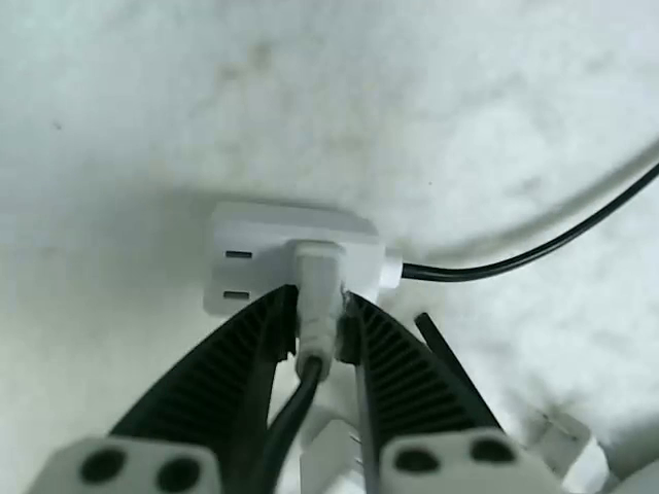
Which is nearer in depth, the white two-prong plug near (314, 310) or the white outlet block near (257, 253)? That would be the white two-prong plug.
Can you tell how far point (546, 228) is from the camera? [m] Depth: 0.182m.
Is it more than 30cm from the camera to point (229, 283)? No.
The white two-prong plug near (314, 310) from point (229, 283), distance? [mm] Somewhere around 44mm.
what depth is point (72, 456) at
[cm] 7.2cm or so.
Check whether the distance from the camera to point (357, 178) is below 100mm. No.
